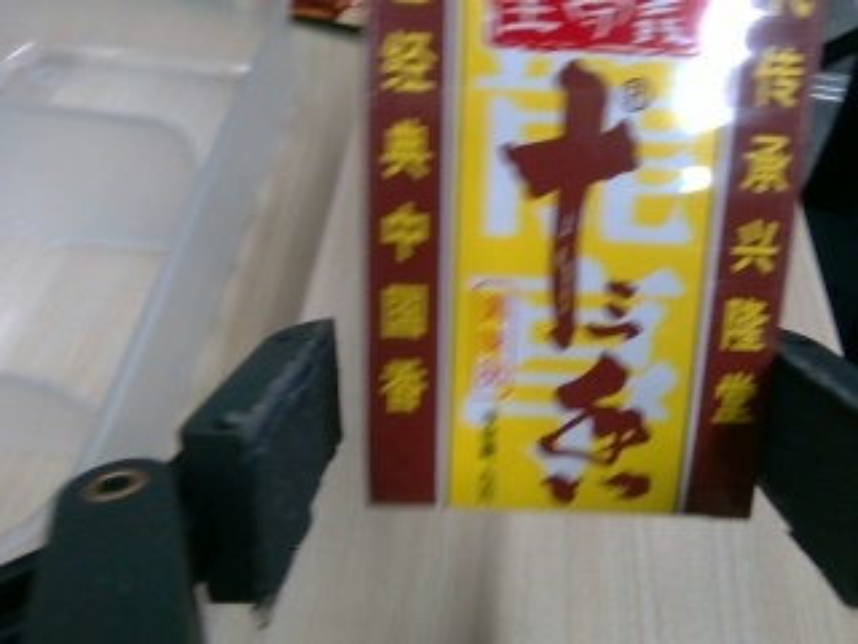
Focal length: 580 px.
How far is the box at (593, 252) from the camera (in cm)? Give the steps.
Actual span ≈ 5.7 cm
Endpoints: (372, 246), (785, 259)
Span in the image = sqrt((785 - 372)^2 + (259 - 246)^2) = 413 px
Distance = focal length * actual span / span in the image = 580 * 5.7 / 413 = 8.0 cm
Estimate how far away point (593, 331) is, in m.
0.082
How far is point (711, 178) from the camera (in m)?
0.078
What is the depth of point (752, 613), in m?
0.170
